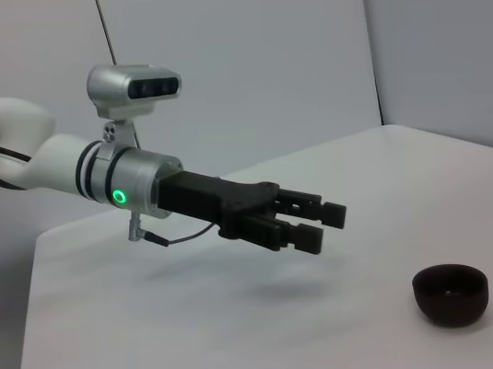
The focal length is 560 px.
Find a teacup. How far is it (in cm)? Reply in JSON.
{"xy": [451, 294], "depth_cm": 41.3}
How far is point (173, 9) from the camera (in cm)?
78.8
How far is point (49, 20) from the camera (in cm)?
74.4
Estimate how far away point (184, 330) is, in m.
0.48
